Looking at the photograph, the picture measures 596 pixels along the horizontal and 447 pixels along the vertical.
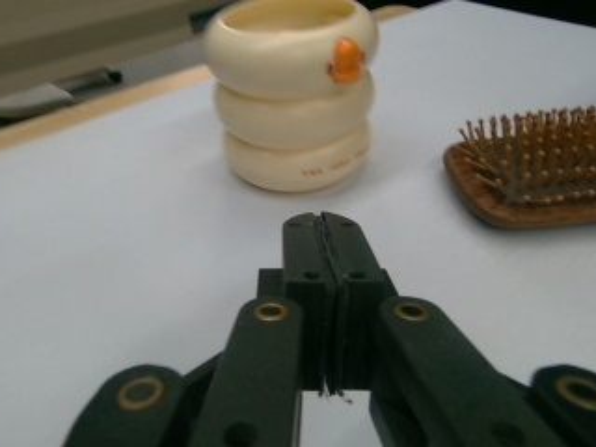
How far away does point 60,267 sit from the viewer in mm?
228

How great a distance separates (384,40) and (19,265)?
42.8cm

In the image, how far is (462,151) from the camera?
25.3cm

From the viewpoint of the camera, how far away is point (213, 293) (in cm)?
20.9

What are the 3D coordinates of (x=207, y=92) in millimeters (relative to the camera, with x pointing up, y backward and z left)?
(130, -396, 90)

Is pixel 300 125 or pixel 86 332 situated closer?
pixel 86 332

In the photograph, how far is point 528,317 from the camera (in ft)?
0.626

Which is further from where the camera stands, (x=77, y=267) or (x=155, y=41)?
(x=155, y=41)

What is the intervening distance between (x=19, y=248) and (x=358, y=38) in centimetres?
23.5

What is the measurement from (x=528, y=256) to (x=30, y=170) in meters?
0.348

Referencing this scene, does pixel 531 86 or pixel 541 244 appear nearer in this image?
pixel 541 244

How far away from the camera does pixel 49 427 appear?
0.160 m

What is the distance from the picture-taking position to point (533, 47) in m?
0.424

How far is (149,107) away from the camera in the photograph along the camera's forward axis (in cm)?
37.8

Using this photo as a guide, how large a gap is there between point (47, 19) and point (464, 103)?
126.3 cm

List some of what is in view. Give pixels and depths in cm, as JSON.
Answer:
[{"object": "cup", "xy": [291, 92], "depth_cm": 21.5}]

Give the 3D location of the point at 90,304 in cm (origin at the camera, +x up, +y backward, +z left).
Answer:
(-4.3, -20.7, 11.0)

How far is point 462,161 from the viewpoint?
0.251 m
